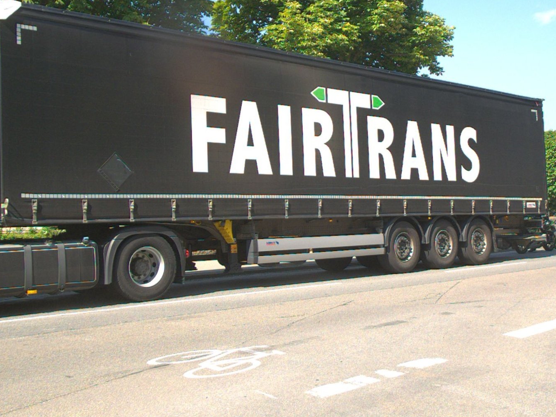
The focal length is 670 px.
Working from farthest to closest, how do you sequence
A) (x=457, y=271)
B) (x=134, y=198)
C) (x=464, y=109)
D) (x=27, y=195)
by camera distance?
(x=464, y=109), (x=457, y=271), (x=134, y=198), (x=27, y=195)

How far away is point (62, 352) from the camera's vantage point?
22.2 feet

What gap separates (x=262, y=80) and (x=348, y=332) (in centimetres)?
553

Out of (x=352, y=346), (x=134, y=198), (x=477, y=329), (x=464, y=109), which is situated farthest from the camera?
(x=464, y=109)

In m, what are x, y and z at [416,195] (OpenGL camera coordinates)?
(2.95, 0.25, -14.10)

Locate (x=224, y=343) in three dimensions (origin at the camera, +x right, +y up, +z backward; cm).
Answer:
(-58, -138, -725)

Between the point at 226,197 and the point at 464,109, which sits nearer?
the point at 226,197

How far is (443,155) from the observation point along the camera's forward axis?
1460cm

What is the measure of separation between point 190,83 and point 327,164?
3.17 m

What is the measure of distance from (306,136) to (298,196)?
111 centimetres

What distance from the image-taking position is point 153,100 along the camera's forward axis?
10386mm

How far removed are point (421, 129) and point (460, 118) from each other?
4.75 feet

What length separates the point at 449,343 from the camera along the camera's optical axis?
699 cm

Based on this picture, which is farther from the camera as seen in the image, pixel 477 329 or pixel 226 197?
pixel 226 197

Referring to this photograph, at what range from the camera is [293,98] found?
12010 mm

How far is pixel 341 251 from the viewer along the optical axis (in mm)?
15511

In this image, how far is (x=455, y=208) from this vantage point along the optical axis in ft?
49.1

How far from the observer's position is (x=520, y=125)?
16.7m

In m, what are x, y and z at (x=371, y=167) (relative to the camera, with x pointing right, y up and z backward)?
(1.88, 0.79, -13.28)

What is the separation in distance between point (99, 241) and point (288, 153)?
3.76 m

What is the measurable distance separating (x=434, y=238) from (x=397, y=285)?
10.9 ft

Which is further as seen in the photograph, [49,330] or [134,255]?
[134,255]

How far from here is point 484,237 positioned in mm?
15740
